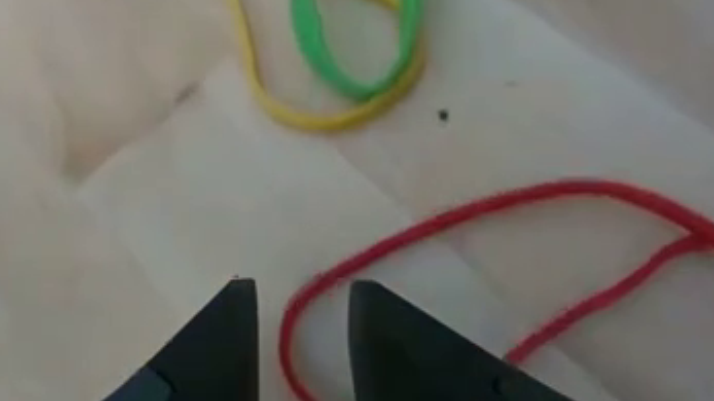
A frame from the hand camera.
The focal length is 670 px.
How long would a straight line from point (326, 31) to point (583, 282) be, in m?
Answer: roughly 0.067 metres
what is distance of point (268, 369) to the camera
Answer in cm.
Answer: roughly 11.2 centimetres
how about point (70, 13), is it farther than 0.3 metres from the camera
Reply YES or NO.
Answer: NO
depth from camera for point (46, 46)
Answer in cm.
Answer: roughly 14.0 centimetres
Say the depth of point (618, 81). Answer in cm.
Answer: roughly 12.8 centimetres
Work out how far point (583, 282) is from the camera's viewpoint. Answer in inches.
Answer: roughly 4.5 inches
